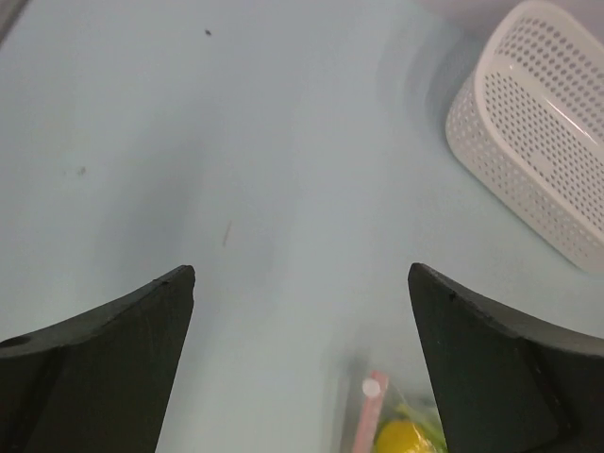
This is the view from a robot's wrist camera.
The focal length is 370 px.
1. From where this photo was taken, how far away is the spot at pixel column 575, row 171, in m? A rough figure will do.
Approximately 0.49 meters.
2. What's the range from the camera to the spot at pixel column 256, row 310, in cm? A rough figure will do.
About 34 centimeters from the camera.
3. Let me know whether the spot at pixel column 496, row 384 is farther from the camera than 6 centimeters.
yes
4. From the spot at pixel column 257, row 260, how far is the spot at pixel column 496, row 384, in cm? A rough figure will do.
They're about 28 centimeters apart.
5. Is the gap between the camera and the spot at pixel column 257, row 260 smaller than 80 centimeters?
yes
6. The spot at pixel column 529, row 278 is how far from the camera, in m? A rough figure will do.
That's 0.44 meters.
